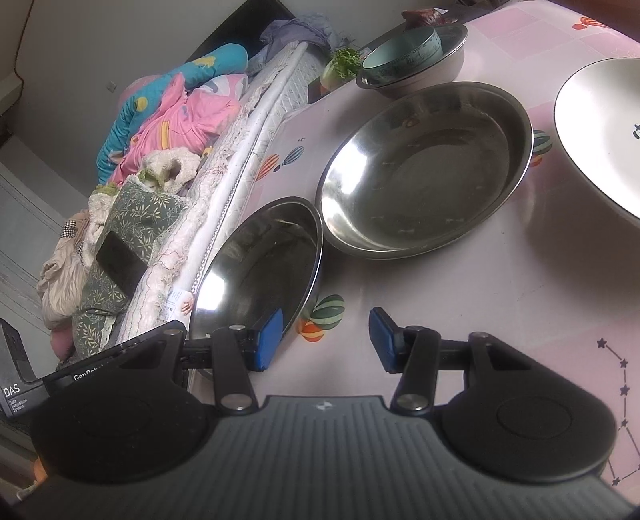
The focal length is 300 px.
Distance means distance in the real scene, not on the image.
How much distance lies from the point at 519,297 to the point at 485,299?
0.88 inches

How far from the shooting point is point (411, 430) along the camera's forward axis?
0.155ft

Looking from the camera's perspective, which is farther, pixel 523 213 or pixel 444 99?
pixel 444 99

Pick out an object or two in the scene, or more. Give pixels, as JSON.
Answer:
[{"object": "white plate", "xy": [600, 132]}]

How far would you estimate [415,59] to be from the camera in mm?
290

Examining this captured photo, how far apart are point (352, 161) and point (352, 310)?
0.153 meters

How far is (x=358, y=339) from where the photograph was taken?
0.675ft

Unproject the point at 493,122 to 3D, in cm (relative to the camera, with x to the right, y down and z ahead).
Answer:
(14.0, -10.2, 20.5)

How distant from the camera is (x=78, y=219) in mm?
986

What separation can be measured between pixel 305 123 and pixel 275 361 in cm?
42.5

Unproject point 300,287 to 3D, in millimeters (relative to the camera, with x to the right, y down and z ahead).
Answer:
(-22, 39, 274)

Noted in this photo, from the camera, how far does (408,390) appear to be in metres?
0.061

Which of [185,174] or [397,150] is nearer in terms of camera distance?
[397,150]

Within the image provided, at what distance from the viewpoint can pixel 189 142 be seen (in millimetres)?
781

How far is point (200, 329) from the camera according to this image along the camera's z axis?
282 mm

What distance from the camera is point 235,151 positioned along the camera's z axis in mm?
654

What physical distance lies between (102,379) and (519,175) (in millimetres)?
209

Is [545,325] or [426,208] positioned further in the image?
[426,208]
